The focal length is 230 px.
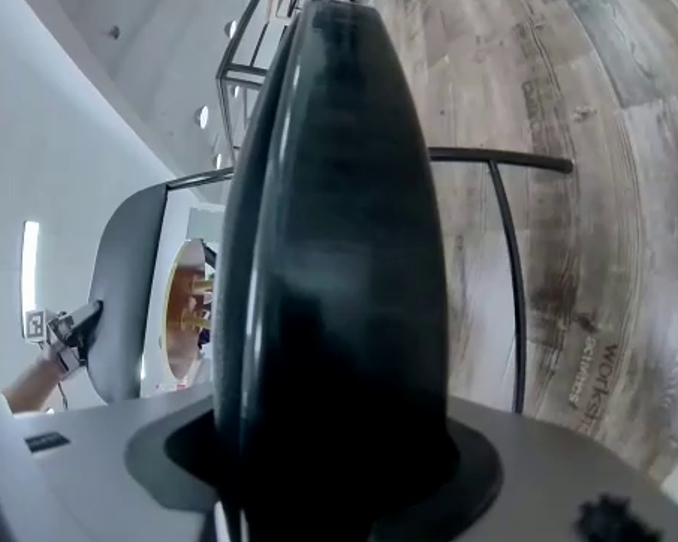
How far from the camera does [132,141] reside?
78.04 inches

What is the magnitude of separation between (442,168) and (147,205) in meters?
0.720

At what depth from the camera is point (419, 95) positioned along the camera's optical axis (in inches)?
26.14

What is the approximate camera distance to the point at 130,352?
0.966ft

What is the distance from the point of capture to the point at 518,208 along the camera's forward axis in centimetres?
37.7

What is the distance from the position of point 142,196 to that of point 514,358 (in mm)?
782

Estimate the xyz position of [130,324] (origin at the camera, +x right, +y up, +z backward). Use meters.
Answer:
(-0.377, -0.100, -0.306)

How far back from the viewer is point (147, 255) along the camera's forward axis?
0.332 metres

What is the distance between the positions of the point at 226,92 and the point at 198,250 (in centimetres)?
153.9

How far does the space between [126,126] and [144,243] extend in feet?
9.309

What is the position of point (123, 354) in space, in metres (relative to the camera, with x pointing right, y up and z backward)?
(-0.388, -0.155, -0.289)

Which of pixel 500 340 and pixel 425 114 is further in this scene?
pixel 425 114

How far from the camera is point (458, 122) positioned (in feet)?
1.690

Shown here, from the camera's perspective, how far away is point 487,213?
44.7 cm

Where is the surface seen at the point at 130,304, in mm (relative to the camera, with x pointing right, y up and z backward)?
(-381, -64, -313)

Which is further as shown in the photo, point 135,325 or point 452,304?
point 452,304

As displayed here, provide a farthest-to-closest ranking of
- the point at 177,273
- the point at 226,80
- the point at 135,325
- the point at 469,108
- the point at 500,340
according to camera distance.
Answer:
the point at 226,80
the point at 177,273
the point at 469,108
the point at 500,340
the point at 135,325

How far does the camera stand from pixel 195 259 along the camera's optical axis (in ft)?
2.727

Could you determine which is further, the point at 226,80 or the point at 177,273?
the point at 226,80

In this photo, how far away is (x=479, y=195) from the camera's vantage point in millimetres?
465

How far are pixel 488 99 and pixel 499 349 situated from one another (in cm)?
56.6

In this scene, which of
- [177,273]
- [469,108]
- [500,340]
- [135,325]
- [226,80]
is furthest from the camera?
[226,80]

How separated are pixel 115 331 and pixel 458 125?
3.041 ft
